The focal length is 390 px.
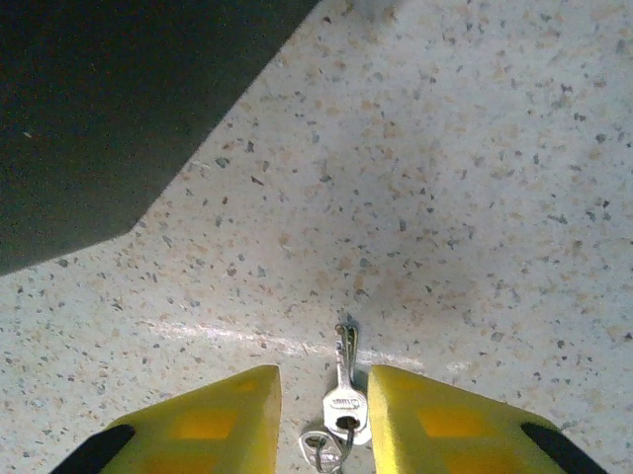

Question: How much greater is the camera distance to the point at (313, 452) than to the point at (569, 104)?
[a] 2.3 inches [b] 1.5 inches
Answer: [b]

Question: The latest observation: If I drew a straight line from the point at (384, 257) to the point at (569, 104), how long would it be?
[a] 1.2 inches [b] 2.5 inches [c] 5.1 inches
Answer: [b]

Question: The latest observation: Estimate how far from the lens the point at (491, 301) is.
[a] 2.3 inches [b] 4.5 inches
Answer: [b]

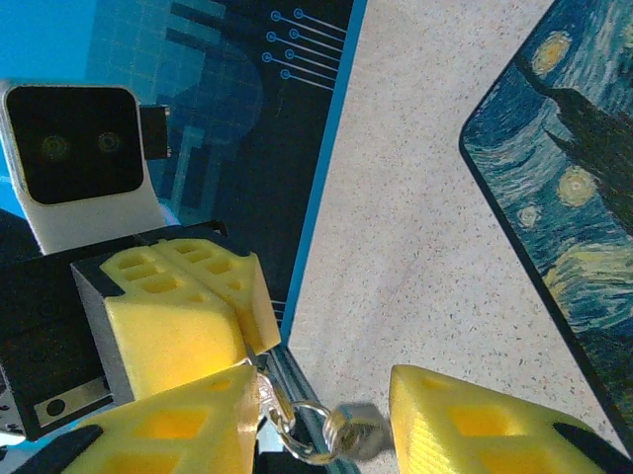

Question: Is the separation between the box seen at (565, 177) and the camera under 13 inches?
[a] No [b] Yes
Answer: [b]

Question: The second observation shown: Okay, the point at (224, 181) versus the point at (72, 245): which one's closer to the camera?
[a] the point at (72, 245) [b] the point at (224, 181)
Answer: [a]

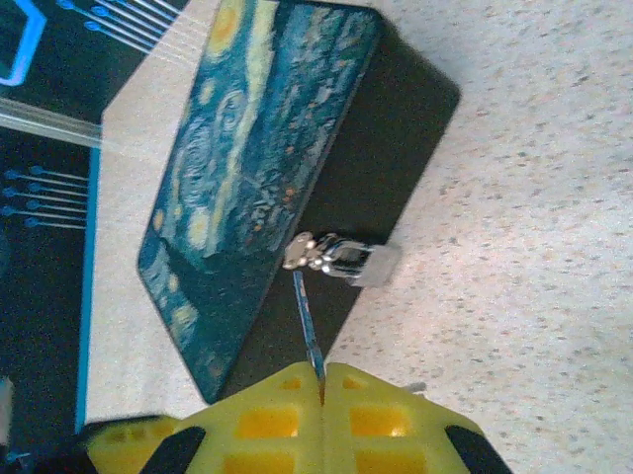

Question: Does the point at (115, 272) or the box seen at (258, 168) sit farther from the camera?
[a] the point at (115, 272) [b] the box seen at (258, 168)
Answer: [a]

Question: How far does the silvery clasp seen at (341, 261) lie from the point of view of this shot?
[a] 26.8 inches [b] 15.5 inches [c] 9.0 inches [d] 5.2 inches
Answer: [c]

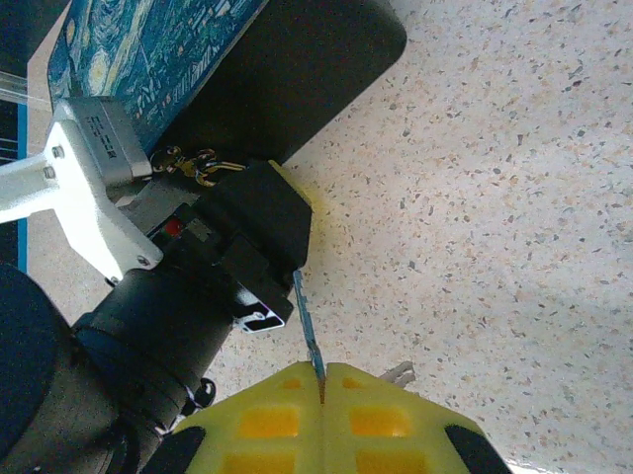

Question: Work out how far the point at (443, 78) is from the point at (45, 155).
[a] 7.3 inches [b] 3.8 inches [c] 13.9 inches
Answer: [a]

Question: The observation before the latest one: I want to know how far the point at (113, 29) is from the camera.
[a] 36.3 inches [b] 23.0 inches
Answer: [b]

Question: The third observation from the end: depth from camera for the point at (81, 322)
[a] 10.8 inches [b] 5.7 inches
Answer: [b]

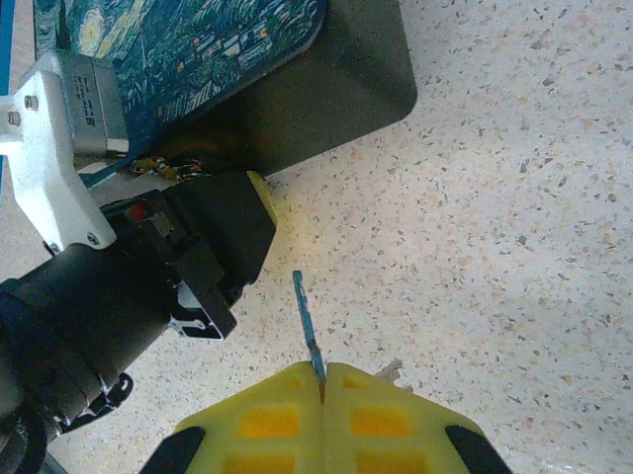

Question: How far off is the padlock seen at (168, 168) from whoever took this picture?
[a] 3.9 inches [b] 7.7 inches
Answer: [b]

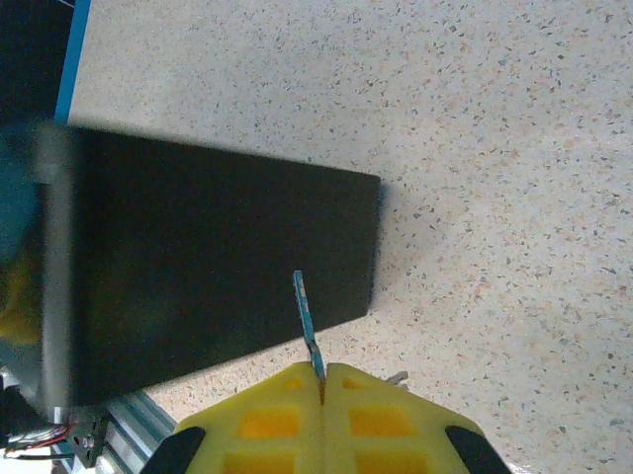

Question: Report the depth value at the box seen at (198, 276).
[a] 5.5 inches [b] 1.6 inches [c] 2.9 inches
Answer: [a]

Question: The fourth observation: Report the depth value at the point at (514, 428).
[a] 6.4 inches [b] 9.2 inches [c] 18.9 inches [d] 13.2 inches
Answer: [a]

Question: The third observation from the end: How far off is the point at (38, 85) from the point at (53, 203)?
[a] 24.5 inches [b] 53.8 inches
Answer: [a]

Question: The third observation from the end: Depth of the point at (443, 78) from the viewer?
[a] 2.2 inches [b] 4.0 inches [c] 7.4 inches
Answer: [c]

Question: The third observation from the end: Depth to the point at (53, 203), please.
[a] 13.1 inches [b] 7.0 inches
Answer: [b]

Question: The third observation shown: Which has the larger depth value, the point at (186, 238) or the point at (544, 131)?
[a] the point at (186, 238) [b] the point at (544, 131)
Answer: [a]

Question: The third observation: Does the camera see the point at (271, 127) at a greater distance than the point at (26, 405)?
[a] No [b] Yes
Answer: [a]

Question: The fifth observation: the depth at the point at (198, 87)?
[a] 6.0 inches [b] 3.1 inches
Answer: [a]

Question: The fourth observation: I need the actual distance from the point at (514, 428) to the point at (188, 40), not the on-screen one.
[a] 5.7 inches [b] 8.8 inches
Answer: [b]

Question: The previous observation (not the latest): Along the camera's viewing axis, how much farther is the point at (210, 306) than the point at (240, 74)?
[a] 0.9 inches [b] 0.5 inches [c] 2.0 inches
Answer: [a]

